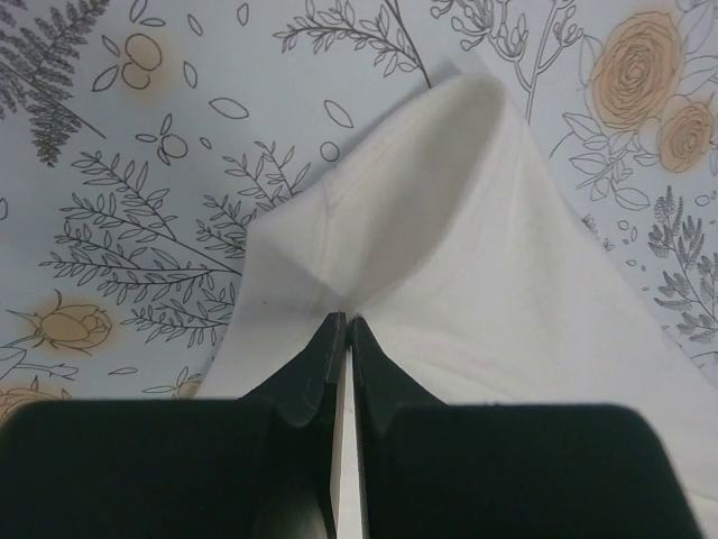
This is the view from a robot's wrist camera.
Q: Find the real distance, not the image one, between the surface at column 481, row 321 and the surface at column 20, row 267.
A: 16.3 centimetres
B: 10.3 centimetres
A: A
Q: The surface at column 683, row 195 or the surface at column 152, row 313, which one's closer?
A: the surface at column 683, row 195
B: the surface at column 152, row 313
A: B
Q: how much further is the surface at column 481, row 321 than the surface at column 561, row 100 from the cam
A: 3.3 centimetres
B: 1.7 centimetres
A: A
